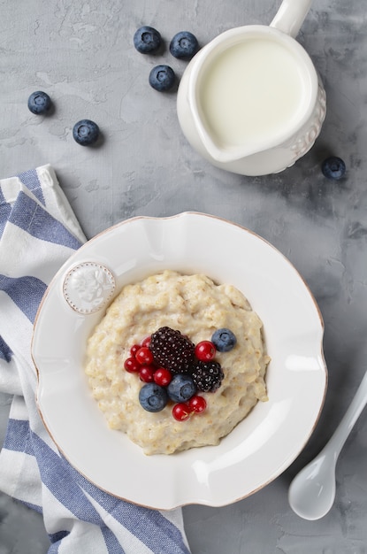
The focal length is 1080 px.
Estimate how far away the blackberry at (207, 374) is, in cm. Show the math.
Edge pixels: (190, 375), (224, 375)
True size ≈ 2.5 cm
Size in the image = 224 - 190 = 34 px
Distance from the camera = focal length × true size / size in the image = 1080 × 2.5 / 34 = 79.4 cm
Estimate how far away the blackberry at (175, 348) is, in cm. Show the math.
Edge pixels: (172, 328), (172, 374)
True size ≈ 3.4 cm
Size in the image = 374 - 328 = 46 px
Distance from the camera = focal length × true size / size in the image = 1080 × 3.4 / 46 = 79.8 cm
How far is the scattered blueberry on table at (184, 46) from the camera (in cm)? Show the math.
Edge pixels: (169, 46), (199, 46)
True size ≈ 2.5 cm
Size in the image = 199 - 169 = 30 px
Distance from the camera = focal length × true size / size in the image = 1080 × 2.5 / 30 = 90.0 cm
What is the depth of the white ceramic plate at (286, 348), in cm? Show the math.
Edge pixels: (184, 212), (182, 506)
True size ≈ 22.8 cm
Size in the image = √((184 - 182)² + (506 - 212)²) = 294 px
Distance from the camera = focal length × true size / size in the image = 1080 × 22.8 / 294 = 83.8 cm
